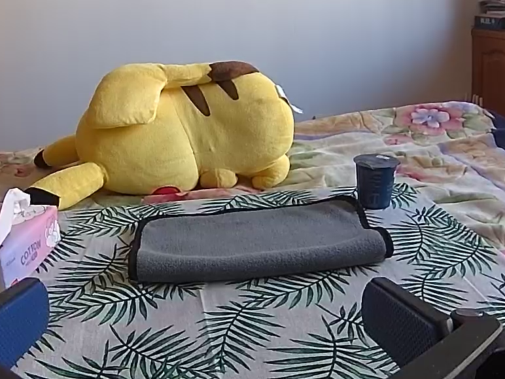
- Direction check: does moving the yellow plush toy to the grey towel @ (275, 231) mean going left or right in the image?
- Right
- Is the yellow plush toy more than 300mm in width? Answer yes or no.
- No
